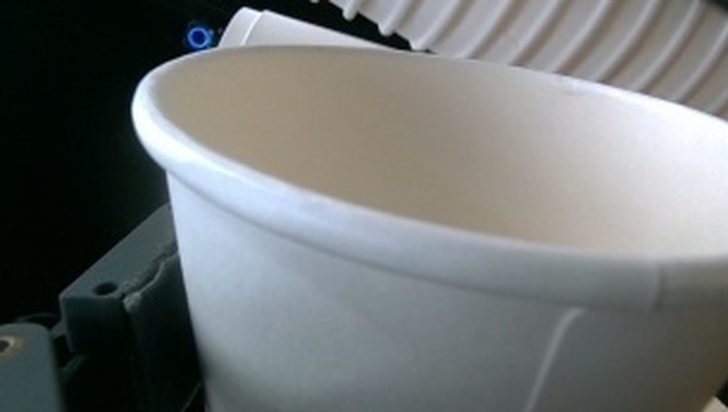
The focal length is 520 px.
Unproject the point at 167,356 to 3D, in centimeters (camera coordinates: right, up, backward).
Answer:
(-2.6, -2.0, -7.2)

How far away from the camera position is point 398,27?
180 mm

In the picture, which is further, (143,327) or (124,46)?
(124,46)

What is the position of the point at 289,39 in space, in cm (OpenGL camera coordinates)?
(-3.5, 7.9, -24.4)

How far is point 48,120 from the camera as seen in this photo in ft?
4.435

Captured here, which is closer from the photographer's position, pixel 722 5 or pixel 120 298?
pixel 120 298

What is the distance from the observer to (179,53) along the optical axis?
144.2cm

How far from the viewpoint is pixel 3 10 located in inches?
53.44

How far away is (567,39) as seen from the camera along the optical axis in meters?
0.161

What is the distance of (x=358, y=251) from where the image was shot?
42mm

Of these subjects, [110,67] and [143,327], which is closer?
[143,327]

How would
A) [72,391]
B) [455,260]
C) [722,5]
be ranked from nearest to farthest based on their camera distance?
[455,260] → [72,391] → [722,5]

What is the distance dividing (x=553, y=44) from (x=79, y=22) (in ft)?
5.075

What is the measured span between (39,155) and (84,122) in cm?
13.2

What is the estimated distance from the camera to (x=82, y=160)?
1355 mm

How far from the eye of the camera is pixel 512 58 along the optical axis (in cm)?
16.8

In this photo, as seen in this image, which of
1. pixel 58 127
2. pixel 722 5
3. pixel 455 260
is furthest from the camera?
pixel 58 127

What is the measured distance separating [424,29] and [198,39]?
1.406 metres

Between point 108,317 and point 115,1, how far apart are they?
5.317ft

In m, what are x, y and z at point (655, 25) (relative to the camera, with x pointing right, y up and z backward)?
(0.092, 0.057, -0.156)

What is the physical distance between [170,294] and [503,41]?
13.6 centimetres

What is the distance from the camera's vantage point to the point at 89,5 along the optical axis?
55.81 inches
